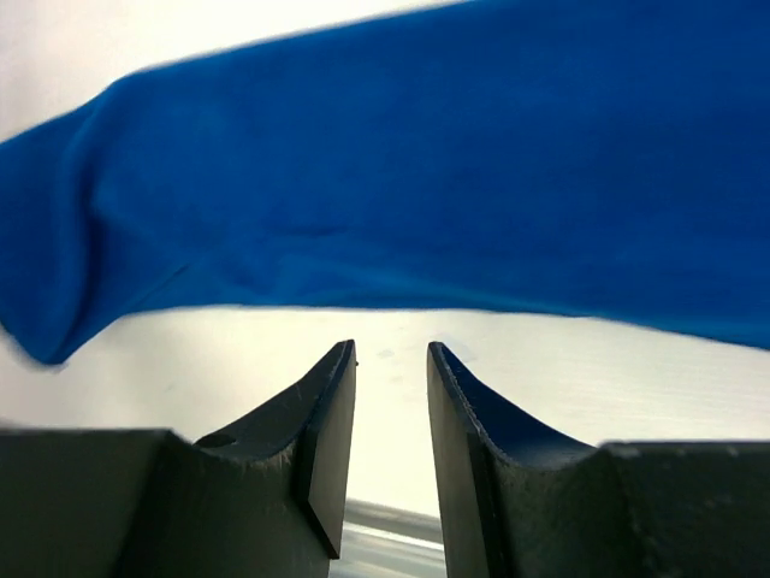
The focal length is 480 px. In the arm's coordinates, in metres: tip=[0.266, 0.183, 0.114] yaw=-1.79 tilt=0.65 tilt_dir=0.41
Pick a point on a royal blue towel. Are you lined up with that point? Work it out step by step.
Royal blue towel: pixel (560, 157)
Where the gripper would land if lowered straight down: (473, 267)
Gap right in the image ~ 0.035 m
Gap up in the image ~ 0.054 m
Image right, in the arm's axes = (cos(yaw), sin(yaw)) = (cos(-1.79), sin(-1.79)) = (-0.217, -0.976)
Image up, in the arm's axes = (-sin(yaw), cos(yaw)) = (0.976, -0.217)
Move = gap right * image right + gap up * image up = 0.035 * (-0.217, -0.976) + 0.054 * (0.976, -0.217) = (0.045, -0.046) m
Goal = tip + move = (0.266, 0.183) + (0.045, -0.046) = (0.311, 0.137) m
Distance to move = sqrt(0.045**2 + (-0.046)**2) = 0.064 m
Lined up (within 0.02 m)? 0.064 >= 0.02, so no
